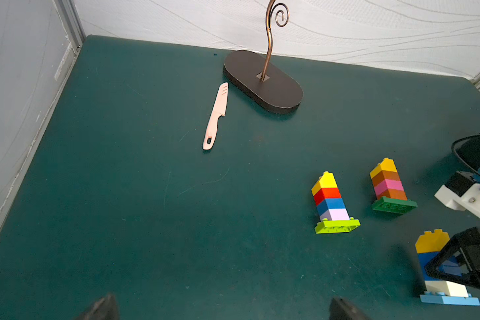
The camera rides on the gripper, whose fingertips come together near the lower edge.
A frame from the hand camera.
Along the gripper's pointing direction, the blue brick @ (331, 203) lies ahead of the fingertips by 10 in.
With the gripper as reference, the blue brick @ (331, 203) sits to the right.
Lining my fingers up with the yellow plastic lego brick @ (430, 242) takes a sideways move of 12 in to the right.
The distance between the lens and the yellow plastic lego brick @ (430, 242) is 13 in.
